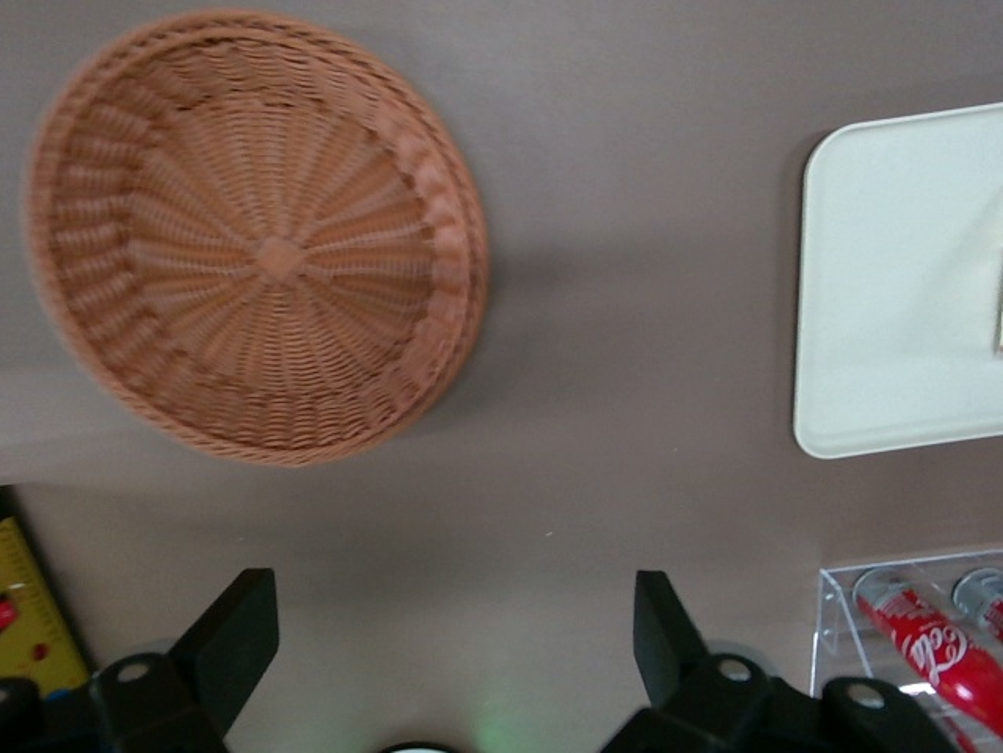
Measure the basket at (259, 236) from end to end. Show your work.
True size: about 28.8 cm
Opposite edges: (108, 385), (408, 86)
Size in pixels = sqrt((408 - 108)^2 + (385 - 86)^2) = 424 px
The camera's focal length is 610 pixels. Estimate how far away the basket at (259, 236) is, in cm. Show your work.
Depth = focal length * true size / size in pixels = 610 * 28.8 / 424 = 41.4 cm
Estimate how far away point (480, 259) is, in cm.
40.2
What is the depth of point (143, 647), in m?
0.577
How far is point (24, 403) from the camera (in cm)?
48.4
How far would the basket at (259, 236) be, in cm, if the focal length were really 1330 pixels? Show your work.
Depth = focal length * true size / size in pixels = 1330 * 28.8 / 424 = 90.3 cm
